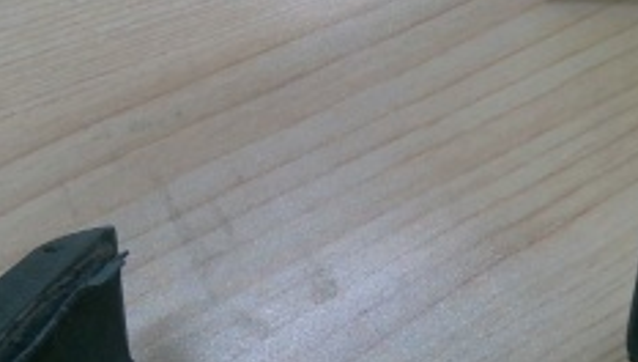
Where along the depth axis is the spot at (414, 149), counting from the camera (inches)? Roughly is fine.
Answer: The depth is 6 in.
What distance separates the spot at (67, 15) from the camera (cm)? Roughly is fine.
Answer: Approximately 15 cm.
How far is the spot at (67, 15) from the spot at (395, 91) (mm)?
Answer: 86 mm
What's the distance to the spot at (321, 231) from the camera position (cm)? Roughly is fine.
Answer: Estimated at 13 cm.
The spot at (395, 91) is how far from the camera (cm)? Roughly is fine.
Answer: It's about 15 cm away.
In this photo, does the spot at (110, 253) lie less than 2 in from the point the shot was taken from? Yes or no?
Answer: no
